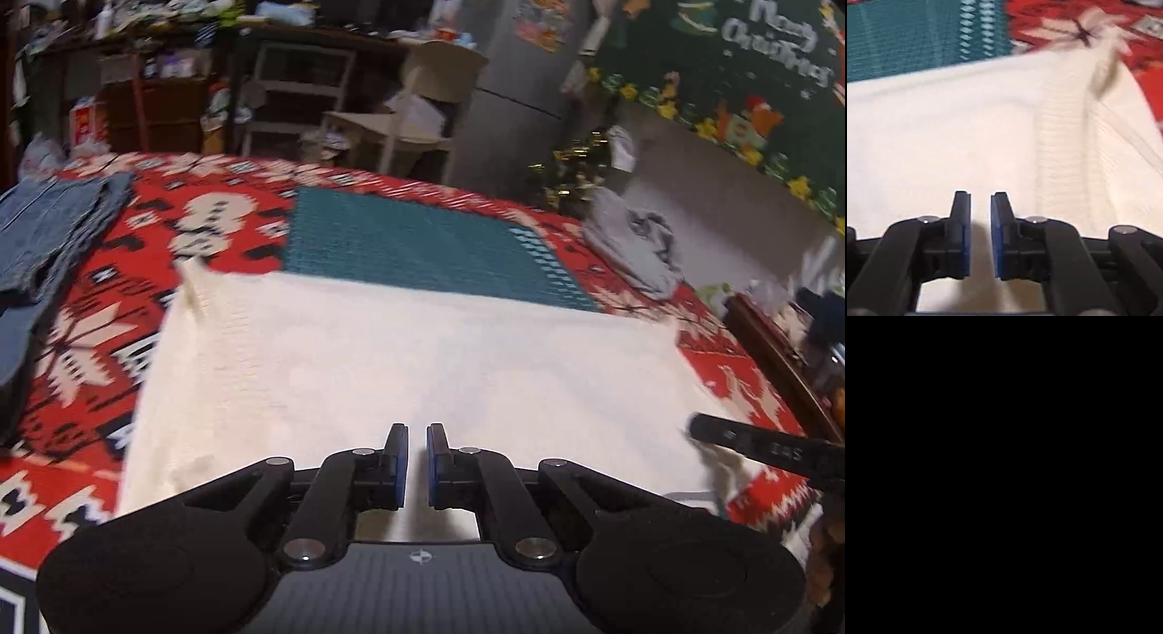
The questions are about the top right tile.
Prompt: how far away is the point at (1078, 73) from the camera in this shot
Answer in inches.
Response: 9.5 in.

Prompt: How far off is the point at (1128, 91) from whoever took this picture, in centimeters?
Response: 23.7 cm or so.

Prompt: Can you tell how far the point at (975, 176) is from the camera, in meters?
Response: 0.200 m from the camera.

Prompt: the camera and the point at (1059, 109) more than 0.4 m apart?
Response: no

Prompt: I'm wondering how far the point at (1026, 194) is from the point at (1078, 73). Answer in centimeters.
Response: Estimated: 9.2 cm.

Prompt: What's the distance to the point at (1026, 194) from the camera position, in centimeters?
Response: Approximately 18.7 cm.

